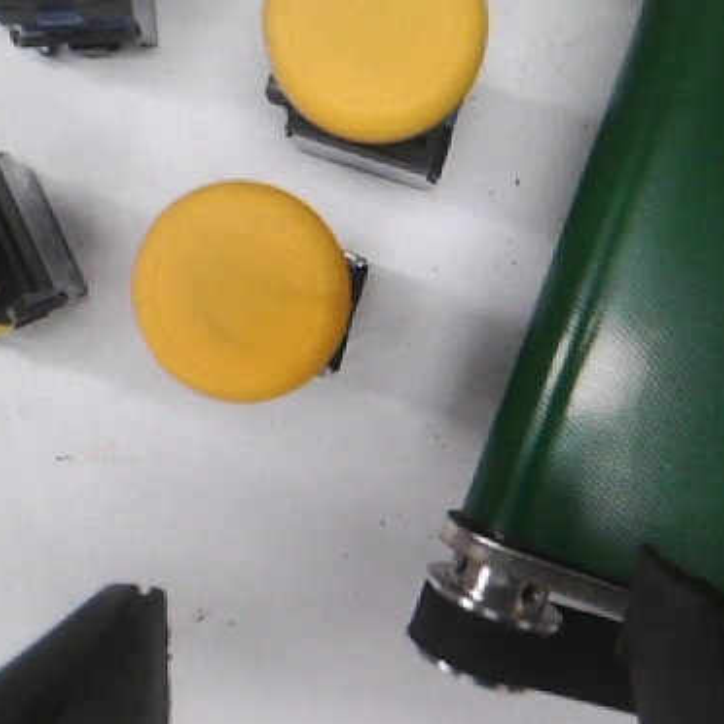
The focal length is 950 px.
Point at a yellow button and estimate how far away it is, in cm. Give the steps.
Pixel: (376, 69)
Opposite edges: (273, 72), (477, 72)
Span in the image = 477 - 273 = 204 px
Actual span ≈ 3.5 cm
Depth = focal length × actual span / span in the image = 950 × 3.5 / 204 = 16.3 cm
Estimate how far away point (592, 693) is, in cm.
18.4
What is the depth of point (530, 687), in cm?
17.8
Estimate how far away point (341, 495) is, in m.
0.245
